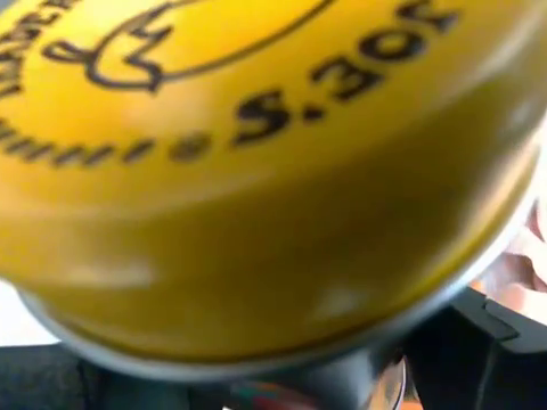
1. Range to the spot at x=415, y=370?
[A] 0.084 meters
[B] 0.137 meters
[A] 0.084 meters
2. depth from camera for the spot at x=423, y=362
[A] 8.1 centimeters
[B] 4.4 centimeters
[A] 8.1 centimeters
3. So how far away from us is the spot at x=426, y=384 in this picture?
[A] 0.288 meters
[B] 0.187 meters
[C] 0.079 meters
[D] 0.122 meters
[C] 0.079 meters
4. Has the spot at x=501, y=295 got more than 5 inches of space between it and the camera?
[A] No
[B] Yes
[B] Yes
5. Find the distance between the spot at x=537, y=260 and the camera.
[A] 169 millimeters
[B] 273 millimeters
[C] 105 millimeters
[B] 273 millimeters
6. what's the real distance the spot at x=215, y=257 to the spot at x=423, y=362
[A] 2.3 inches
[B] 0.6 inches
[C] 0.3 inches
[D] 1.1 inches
[A] 2.3 inches
